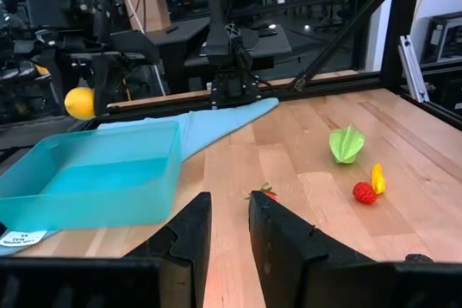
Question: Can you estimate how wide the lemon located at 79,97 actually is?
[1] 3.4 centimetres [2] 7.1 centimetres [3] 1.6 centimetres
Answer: [1] 3.4 centimetres

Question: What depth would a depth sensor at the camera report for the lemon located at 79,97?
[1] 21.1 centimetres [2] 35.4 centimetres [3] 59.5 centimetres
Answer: [2] 35.4 centimetres

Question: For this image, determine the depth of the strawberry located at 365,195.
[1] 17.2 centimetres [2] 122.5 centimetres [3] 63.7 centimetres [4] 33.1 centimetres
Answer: [4] 33.1 centimetres

